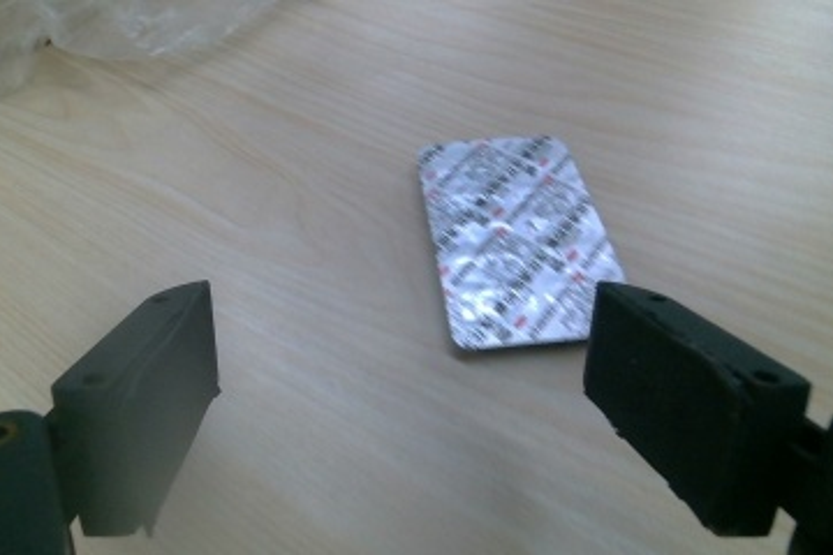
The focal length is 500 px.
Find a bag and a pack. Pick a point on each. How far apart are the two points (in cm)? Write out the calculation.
Bag: at (8, 35), depth ~ 22.9 cm
Pack: at (514, 243), depth ~ 16.5 cm
Offset across the image ~ 23.4 cm
Depth offset = 22.9 - 16.5 = 6.4 cm
Straight-line distance = sqrt(offset across the image**2 + depth offset**2) = sqrt(23.4**2 + 6.4**2) = 24.3 cm
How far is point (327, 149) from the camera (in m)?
0.21
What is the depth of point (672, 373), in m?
0.08
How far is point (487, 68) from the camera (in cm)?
23.5
